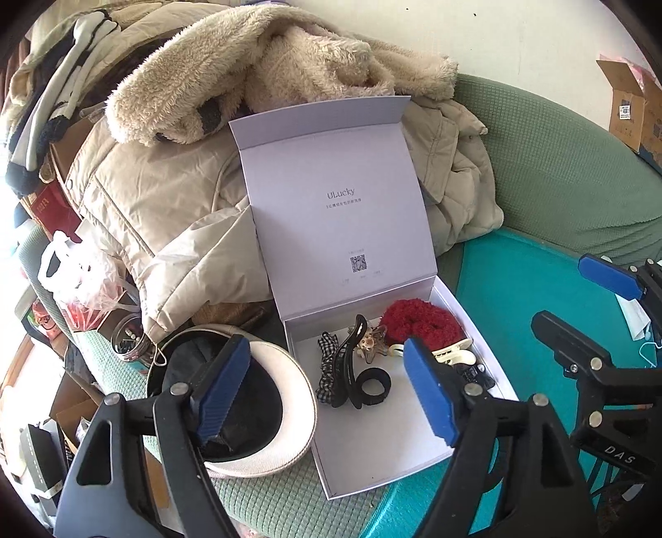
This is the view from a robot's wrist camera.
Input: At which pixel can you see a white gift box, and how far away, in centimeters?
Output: <372, 459>, 25.2 cm
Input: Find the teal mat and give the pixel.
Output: <516, 298>
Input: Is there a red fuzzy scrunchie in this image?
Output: yes
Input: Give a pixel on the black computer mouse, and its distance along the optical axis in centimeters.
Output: I don't see any black computer mouse in this image.
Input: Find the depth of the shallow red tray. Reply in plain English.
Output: I can't find the shallow red tray in this picture.
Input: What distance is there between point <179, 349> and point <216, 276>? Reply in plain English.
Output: approx 15.0 cm
